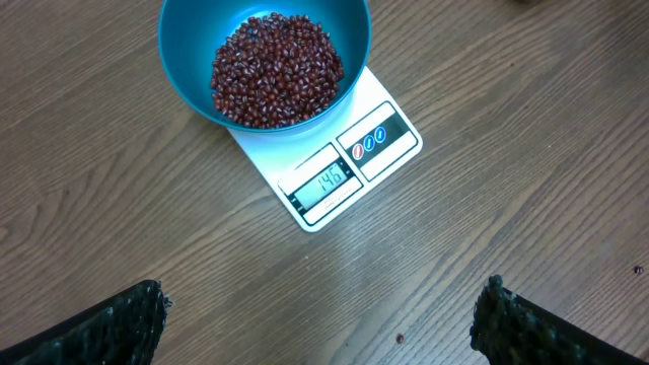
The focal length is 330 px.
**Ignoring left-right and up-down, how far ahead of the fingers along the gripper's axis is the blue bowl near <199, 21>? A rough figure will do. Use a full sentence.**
The forward distance from the fingertips along the approach axis to the blue bowl near <199, 21> is 26 cm.

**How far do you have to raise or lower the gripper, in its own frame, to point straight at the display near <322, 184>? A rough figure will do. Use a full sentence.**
The gripper's vertical error to the display near <322, 184>, expressed in its own frame, is 7 cm down.

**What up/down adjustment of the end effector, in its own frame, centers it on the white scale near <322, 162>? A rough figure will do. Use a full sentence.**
In the gripper frame, the vertical correction needed to align with the white scale near <322, 162> is 5 cm down.

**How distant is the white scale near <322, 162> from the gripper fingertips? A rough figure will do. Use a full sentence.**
From the end effector fingertips to the white scale near <322, 162> it is 24 cm.

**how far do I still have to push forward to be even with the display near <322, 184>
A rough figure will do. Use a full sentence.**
Measured along the approach axis, the fingertips are short of the display near <322, 184> by 23 cm.

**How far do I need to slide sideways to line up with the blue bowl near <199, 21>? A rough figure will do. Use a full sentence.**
To line the gripper up with the blue bowl near <199, 21>, it needs to move 11 cm to the left.

